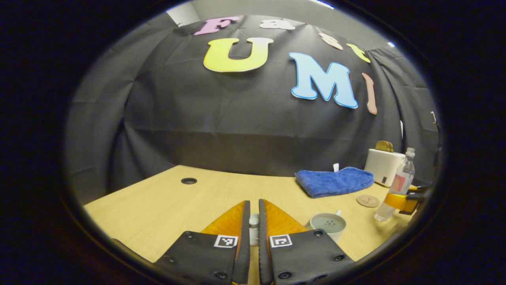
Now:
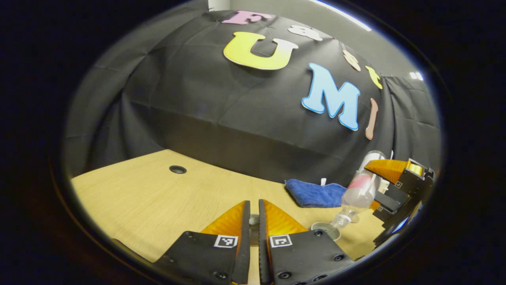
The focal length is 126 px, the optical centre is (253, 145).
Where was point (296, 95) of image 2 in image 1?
[285, 87]
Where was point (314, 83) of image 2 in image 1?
[299, 71]
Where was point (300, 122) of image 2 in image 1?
[296, 112]
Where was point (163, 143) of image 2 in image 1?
[174, 161]
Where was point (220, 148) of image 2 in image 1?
[226, 154]
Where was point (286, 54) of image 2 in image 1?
[263, 50]
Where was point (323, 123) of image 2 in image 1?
[320, 108]
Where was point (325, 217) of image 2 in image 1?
[339, 205]
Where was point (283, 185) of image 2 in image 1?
[293, 178]
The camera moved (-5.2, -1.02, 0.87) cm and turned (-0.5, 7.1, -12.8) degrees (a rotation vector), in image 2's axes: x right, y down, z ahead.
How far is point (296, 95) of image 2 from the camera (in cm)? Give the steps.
Same point in image 1: (285, 87)
Lens distortion: too large to triangulate
Estimated depth ≈ 49.5 cm
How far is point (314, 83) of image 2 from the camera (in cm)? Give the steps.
Same point in image 1: (299, 71)
Lens distortion: too large to triangulate
Estimated depth ≈ 49.6 cm
